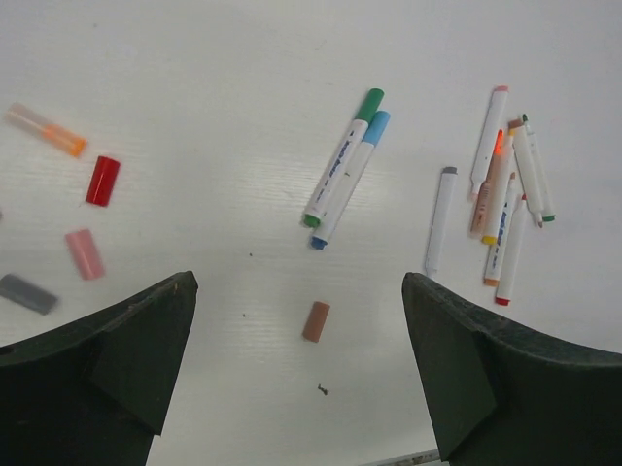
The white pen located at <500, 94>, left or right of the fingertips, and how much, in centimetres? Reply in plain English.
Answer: Seen from the wrist camera, the white pen located at <500, 94> is offset from the fingertips by 18.0 cm right.
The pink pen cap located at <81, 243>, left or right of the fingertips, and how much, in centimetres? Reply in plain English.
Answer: Seen from the wrist camera, the pink pen cap located at <81, 243> is offset from the fingertips by 13.8 cm left.
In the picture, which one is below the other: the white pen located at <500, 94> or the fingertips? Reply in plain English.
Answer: In the picture, the fingertips are below the white pen located at <500, 94>.
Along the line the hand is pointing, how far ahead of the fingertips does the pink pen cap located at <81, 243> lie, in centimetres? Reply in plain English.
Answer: Ignoring sideways offset, the pink pen cap located at <81, 243> is ahead of the fingertips along the gripper's pointing direction by 6.3 cm.
